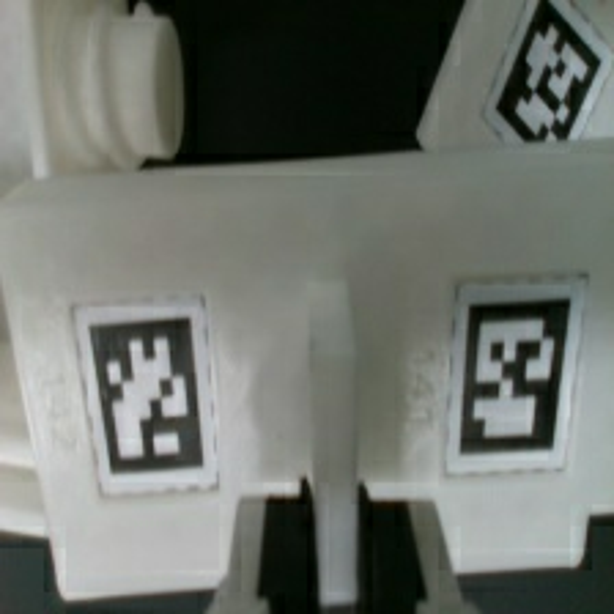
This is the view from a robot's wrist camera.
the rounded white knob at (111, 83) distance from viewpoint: 10.8cm
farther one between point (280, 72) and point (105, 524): point (280, 72)
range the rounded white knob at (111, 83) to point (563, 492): 11.5cm
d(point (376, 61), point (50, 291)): 9.9cm
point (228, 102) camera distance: 14.4cm
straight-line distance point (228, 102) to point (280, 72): 1.8cm
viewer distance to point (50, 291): 7.7cm
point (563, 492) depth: 8.7cm
